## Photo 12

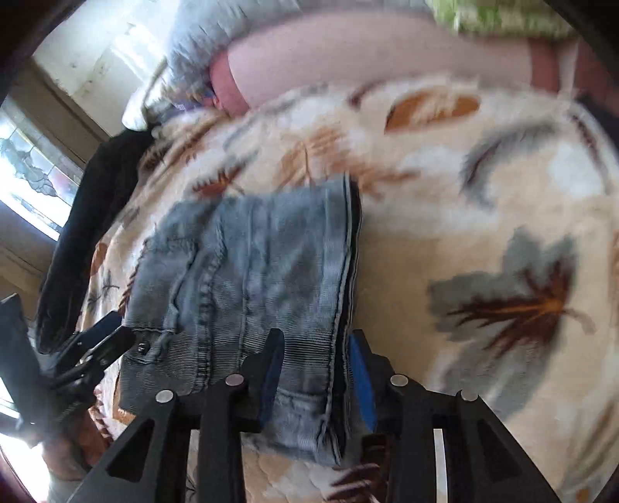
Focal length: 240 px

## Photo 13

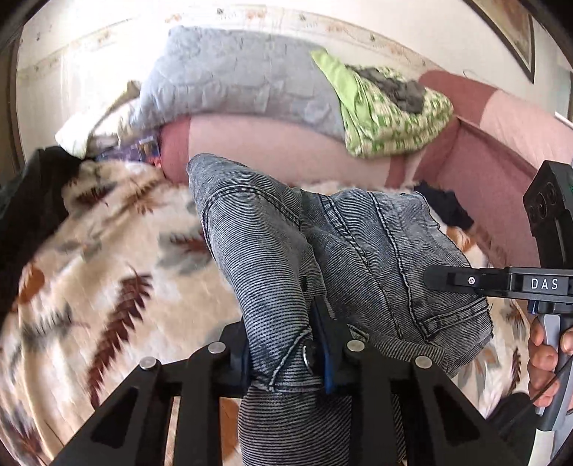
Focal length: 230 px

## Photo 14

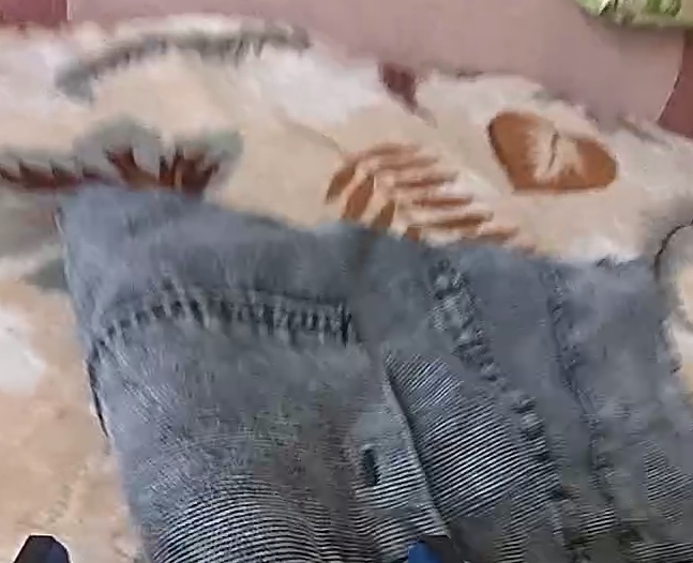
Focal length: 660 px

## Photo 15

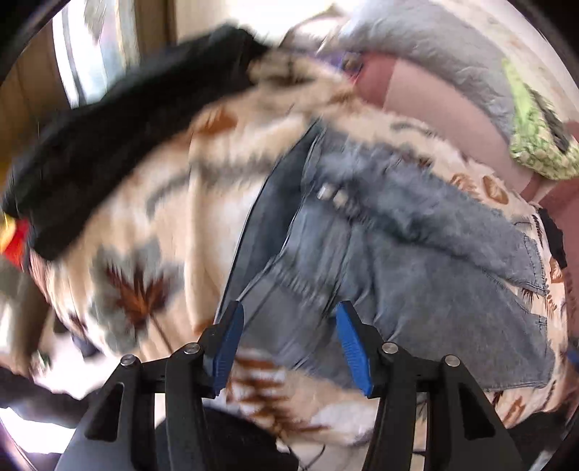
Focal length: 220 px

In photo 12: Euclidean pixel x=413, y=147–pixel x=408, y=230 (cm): 10.6
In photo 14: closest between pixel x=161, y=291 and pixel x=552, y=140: pixel x=161, y=291
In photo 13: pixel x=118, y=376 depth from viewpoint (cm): 17.5
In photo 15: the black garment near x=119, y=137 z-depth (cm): 23.3
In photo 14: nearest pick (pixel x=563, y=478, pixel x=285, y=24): pixel x=563, y=478
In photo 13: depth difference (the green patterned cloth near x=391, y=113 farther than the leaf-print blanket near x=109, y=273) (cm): 22.0
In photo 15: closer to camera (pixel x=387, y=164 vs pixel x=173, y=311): pixel x=173, y=311
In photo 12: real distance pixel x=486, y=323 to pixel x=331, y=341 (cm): 10.7
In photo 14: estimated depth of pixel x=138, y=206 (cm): 21.3
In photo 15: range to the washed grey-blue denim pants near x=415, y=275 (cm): 21.3
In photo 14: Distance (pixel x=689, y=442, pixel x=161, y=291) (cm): 18.7
